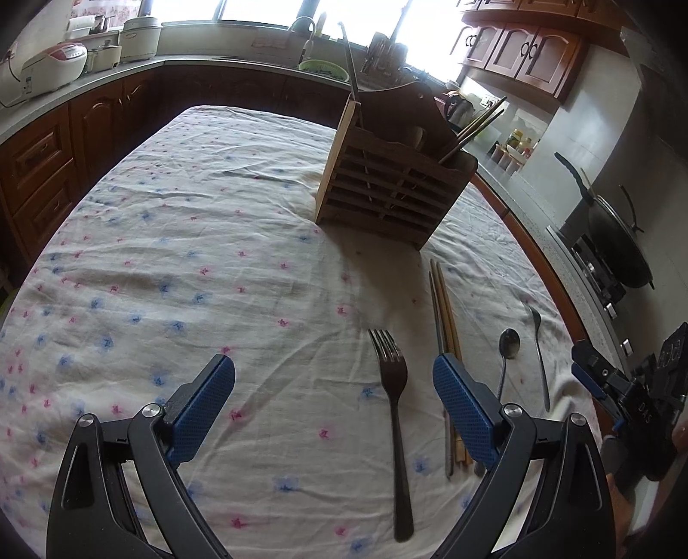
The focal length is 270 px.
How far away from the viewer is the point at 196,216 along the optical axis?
23.5 centimetres

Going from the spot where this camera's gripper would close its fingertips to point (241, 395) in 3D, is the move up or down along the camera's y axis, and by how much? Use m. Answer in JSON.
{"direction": "down", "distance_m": 0.036}

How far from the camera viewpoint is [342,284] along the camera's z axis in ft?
0.788

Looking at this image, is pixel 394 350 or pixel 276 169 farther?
pixel 276 169

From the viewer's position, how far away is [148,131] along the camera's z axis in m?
1.012

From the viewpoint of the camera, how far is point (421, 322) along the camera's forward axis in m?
0.242

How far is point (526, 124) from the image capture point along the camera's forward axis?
0.974m

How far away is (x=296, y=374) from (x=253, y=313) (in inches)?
2.19

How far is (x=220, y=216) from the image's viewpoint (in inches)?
9.64

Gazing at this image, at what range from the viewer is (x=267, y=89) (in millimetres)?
1055

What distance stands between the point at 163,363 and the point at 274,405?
7.9cm

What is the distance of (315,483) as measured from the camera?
127 millimetres

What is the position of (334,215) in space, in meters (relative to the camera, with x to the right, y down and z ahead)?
(0.004, -0.072, 0.284)

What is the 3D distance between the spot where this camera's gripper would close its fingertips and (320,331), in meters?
0.071

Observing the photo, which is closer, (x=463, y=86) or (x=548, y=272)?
(x=548, y=272)

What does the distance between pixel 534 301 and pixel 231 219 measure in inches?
18.60

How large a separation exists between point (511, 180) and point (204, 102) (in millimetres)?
1514

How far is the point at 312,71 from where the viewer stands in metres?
1.186

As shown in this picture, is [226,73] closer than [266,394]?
No

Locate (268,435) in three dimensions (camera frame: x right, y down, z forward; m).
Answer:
(-0.038, 0.093, 0.139)

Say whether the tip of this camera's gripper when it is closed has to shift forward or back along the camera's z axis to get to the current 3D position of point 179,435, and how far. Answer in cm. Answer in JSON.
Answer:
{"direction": "back", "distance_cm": 6.9}

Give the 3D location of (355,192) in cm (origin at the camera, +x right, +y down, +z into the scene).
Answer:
(2.6, -9.3, 26.4)

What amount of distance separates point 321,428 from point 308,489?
43 mm

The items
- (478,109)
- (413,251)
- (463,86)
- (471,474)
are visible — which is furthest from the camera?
(463,86)

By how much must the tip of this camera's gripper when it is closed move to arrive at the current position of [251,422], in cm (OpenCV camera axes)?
(-4.8, 5.1, 1.0)

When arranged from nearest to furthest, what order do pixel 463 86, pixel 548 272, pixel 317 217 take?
pixel 317 217
pixel 548 272
pixel 463 86

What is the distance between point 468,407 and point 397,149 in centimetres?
22.5
